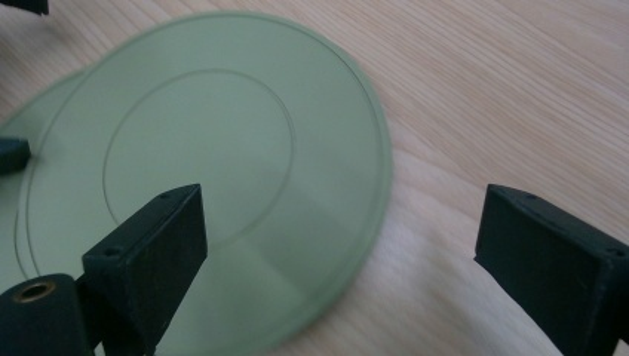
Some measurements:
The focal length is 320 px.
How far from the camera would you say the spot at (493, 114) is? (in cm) Approximately 14.4 cm.
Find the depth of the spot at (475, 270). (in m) The camera is 0.124 m from the spot at (475, 270).
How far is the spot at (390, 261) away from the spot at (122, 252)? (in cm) roughly 9.9 cm
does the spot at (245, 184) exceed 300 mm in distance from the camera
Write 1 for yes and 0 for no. 0
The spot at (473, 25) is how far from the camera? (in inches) About 6.4 in.
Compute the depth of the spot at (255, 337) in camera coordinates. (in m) The camera is 0.118 m from the spot at (255, 337).
